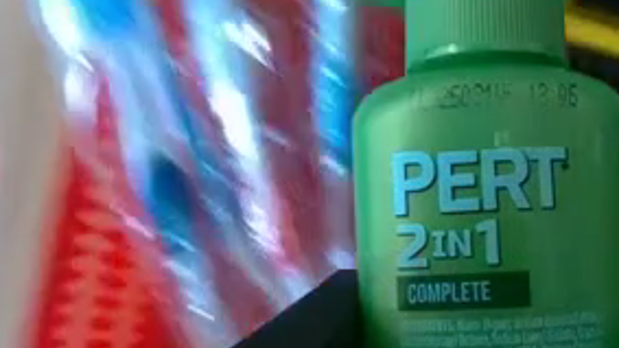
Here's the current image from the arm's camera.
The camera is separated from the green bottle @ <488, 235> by 0.08 meters.
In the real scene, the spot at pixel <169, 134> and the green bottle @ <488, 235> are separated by 0.13 meters, point to point.
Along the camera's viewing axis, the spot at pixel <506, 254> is 0.08 meters out.
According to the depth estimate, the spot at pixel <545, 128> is 0.08 meters from the camera.
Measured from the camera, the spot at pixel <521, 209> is 0.08 meters away.
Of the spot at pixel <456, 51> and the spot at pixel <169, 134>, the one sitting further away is the spot at pixel <169, 134>.
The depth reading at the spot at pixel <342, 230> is 0.21 meters.
